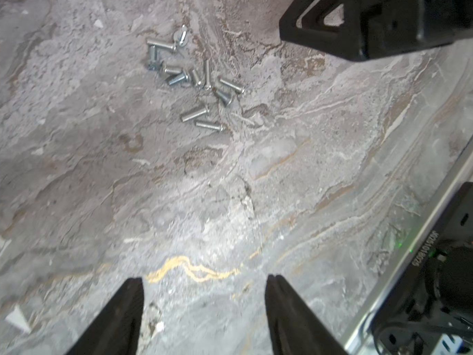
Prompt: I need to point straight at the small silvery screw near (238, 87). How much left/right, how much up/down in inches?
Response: Right 1.1 inches and up 1.9 inches

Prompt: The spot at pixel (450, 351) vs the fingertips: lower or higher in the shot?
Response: Lower

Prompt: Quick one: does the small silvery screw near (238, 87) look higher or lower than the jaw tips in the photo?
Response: Higher

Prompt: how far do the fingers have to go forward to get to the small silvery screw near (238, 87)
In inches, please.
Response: Around 4.9 inches

